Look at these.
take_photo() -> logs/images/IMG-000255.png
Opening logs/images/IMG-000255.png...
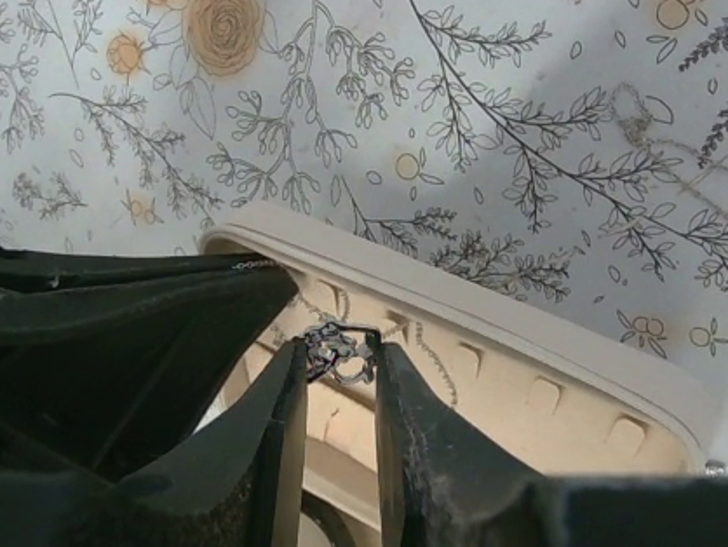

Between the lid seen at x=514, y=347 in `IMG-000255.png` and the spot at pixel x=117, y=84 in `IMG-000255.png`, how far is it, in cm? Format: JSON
{"estimate_cm": 21.9}
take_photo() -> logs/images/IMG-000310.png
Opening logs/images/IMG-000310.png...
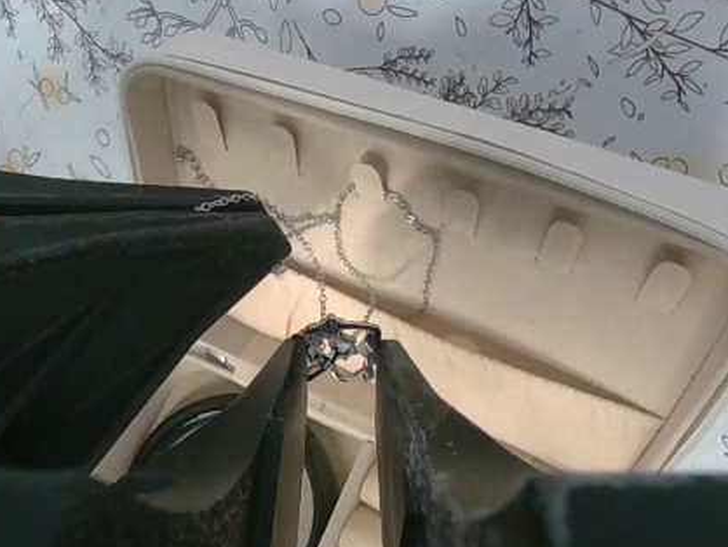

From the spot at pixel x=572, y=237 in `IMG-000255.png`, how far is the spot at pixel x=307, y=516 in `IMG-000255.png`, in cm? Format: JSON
{"estimate_cm": 15.0}
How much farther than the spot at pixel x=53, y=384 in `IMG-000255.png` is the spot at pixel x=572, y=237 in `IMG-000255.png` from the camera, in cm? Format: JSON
{"estimate_cm": 5.2}
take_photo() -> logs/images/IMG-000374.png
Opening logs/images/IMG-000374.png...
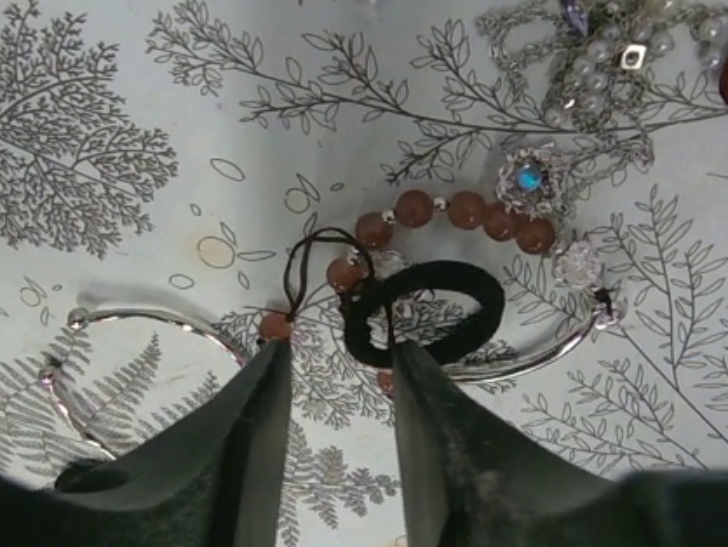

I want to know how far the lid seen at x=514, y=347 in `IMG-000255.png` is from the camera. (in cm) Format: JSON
{"estimate_cm": 17.1}
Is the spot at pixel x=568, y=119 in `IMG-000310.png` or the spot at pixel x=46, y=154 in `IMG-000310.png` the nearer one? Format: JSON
{"estimate": "spot at pixel x=568, y=119 in `IMG-000310.png`"}
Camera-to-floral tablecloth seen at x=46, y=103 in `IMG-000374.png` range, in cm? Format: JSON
{"estimate_cm": 14.5}
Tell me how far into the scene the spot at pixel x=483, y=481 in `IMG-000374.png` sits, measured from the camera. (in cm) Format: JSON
{"estimate_cm": 7.4}
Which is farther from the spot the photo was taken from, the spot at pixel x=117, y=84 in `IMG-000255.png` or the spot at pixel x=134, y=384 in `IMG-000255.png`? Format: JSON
{"estimate": "spot at pixel x=117, y=84 in `IMG-000255.png`"}
